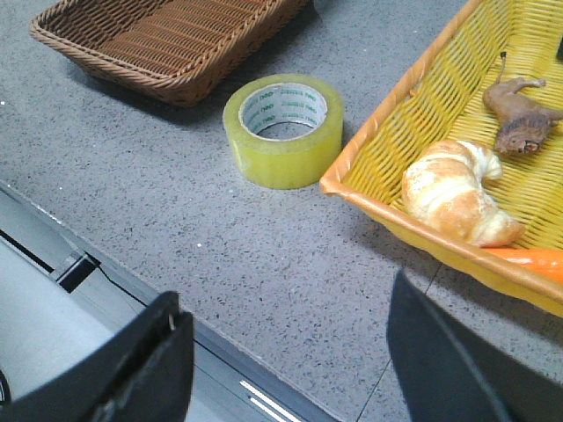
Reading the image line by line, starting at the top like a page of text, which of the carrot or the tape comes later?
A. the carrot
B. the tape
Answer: A.
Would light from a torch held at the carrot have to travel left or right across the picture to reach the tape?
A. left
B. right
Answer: A.
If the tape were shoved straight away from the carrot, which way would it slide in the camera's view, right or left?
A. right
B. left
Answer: B.
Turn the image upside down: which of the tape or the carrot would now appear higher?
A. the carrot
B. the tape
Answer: A.
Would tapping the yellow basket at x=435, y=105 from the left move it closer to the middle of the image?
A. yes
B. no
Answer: B.
